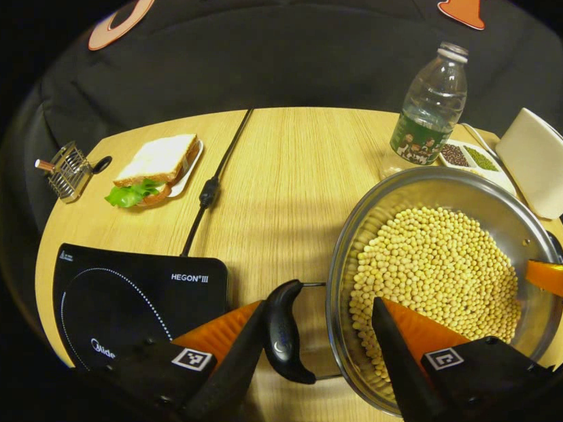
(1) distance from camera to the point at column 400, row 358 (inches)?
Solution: 2.5 in
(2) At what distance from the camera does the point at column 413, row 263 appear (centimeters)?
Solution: 17.0 cm
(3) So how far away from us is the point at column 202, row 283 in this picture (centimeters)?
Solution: 15.3 cm
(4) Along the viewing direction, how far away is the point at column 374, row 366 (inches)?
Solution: 4.6 in
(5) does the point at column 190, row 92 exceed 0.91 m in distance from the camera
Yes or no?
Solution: No
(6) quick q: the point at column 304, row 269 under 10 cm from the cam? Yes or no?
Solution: No
